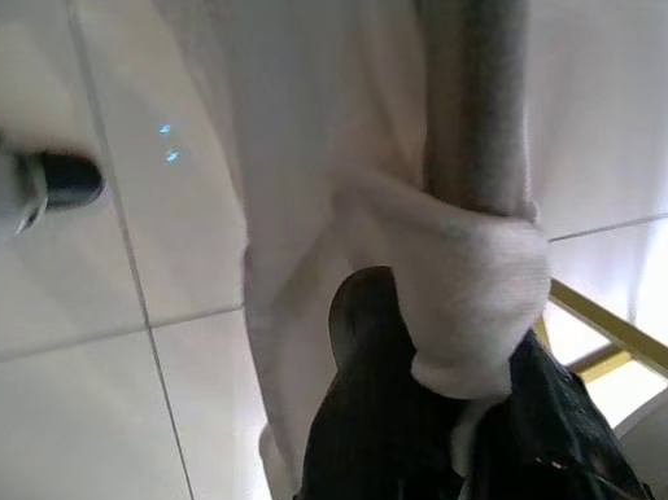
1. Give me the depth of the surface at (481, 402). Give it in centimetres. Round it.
6 centimetres
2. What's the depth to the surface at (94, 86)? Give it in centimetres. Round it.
63 centimetres
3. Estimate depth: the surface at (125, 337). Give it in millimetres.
726 millimetres
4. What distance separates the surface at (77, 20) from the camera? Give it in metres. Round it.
0.61 metres
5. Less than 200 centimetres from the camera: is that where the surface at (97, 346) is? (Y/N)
Y
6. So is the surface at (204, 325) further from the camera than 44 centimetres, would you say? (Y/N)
Y
